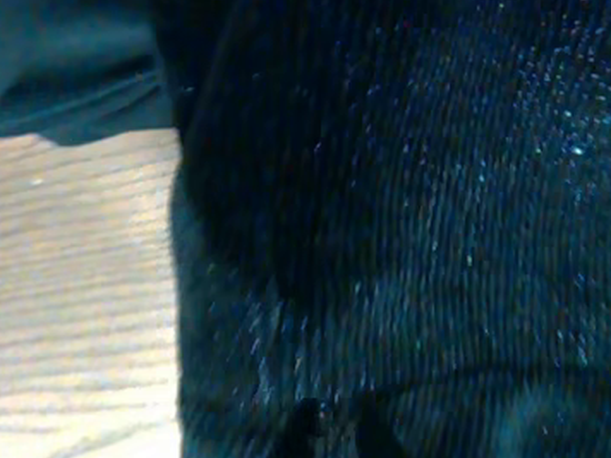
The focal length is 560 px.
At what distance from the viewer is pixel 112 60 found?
0.141 m

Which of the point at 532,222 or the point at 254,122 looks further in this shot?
the point at 532,222

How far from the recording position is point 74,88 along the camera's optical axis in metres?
0.145

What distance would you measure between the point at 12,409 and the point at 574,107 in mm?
223

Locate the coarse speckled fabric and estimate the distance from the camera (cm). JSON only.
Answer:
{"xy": [493, 191], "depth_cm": 13.8}

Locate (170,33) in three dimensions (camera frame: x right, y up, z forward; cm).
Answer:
(-3.1, 4.4, 12.7)

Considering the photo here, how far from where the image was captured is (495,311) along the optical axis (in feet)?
0.485

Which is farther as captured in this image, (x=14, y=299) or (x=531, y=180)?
(x=14, y=299)

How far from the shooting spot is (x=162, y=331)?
7.74 inches

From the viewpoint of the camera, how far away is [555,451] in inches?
6.09

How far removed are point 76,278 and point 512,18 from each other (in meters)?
0.156

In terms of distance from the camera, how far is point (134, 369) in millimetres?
205

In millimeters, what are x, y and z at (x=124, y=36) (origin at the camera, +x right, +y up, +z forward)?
(-44, 47, 137)

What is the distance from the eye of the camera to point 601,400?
0.508 feet

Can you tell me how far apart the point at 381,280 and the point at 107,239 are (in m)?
0.096

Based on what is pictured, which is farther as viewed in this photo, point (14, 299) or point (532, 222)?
point (14, 299)

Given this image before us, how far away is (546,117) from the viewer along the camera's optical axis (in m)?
0.132

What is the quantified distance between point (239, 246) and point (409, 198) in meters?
0.042
